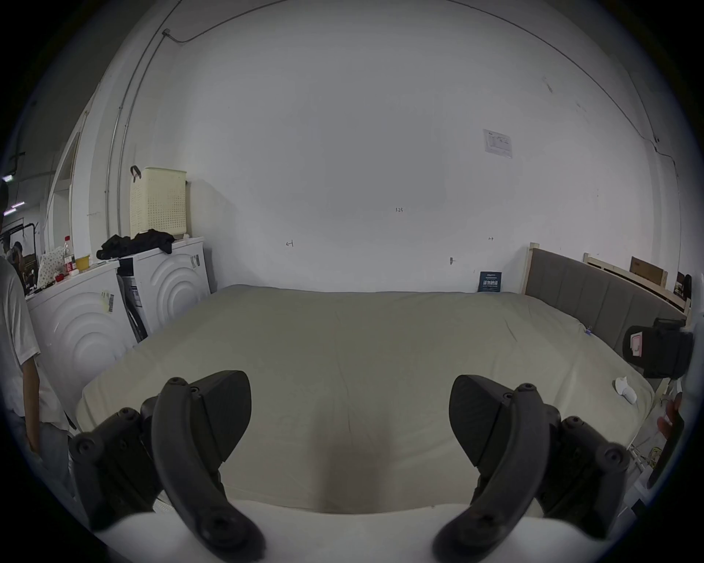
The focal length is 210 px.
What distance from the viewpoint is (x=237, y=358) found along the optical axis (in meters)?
0.563

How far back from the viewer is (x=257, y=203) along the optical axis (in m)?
1.142

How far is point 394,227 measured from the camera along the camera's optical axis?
1135 mm

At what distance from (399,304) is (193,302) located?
1209 millimetres

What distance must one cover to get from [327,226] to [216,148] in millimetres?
995

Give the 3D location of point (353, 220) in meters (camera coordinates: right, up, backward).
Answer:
(0.004, 0.353, -1.139)

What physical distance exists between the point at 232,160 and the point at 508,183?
1.789m

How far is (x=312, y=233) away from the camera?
1.176 m

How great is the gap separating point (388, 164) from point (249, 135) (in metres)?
0.895

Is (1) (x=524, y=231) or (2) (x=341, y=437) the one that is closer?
(2) (x=341, y=437)

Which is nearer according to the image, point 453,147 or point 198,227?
point 453,147

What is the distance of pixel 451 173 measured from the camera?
1.014 metres

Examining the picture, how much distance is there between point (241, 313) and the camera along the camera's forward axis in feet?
2.834

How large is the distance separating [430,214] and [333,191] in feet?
1.867

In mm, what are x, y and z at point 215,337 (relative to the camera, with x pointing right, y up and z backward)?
(-519, -207, -660)

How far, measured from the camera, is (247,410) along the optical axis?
0.279 ft

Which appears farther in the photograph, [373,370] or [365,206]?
[365,206]

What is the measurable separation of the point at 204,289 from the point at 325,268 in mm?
827

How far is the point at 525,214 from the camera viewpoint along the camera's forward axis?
1.027 m

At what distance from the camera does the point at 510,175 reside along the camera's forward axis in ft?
3.169

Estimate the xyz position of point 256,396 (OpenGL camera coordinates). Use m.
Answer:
(-0.236, -0.282, -0.427)

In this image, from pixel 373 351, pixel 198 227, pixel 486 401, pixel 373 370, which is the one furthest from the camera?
pixel 198 227

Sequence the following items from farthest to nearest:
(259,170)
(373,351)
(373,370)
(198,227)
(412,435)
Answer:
1. (198,227)
2. (259,170)
3. (373,351)
4. (373,370)
5. (412,435)
